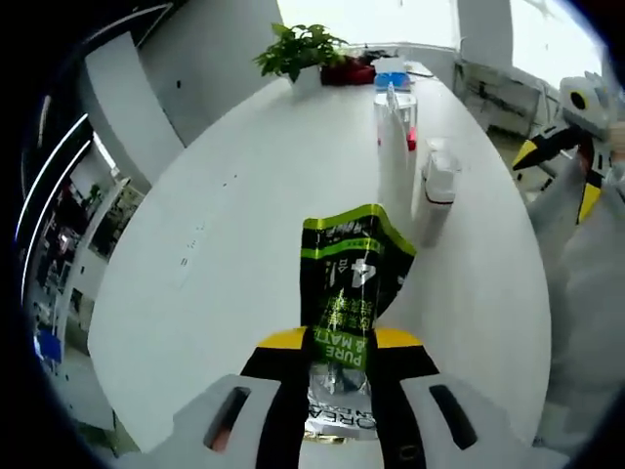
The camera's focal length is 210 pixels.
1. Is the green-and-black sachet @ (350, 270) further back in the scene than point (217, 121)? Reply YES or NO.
NO
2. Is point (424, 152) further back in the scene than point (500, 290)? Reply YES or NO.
YES
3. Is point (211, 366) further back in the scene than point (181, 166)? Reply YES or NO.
NO
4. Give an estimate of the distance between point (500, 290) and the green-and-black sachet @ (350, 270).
Approx. 220 mm
